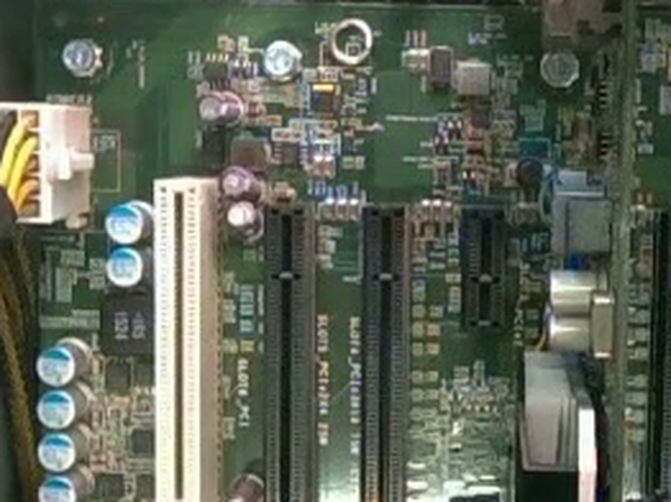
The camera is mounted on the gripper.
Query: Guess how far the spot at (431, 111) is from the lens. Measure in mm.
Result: The spot at (431, 111) appears at a camera distance of 212 mm.
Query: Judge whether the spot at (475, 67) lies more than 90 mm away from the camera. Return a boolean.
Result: True
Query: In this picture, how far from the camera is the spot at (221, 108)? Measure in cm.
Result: The estimated depth of the spot at (221, 108) from the camera is 21.1 cm.
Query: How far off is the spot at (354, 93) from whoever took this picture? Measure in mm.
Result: The distance between the lens and the spot at (354, 93) is 215 mm.
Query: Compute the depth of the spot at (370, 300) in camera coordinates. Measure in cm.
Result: In camera coordinates, the spot at (370, 300) has a depth of 21.7 cm.
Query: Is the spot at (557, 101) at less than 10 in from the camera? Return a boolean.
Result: True
